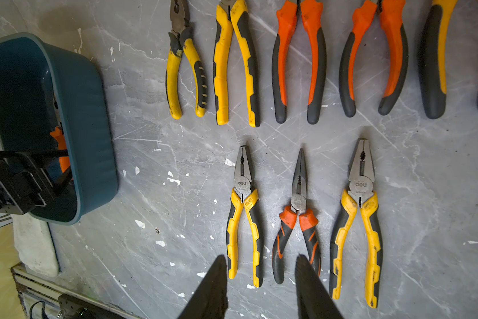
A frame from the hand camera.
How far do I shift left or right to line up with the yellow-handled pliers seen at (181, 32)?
Just about 0.092m left.
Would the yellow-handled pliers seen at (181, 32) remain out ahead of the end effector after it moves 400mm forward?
nope
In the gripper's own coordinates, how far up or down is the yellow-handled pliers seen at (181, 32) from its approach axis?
Shift 0.108m up.
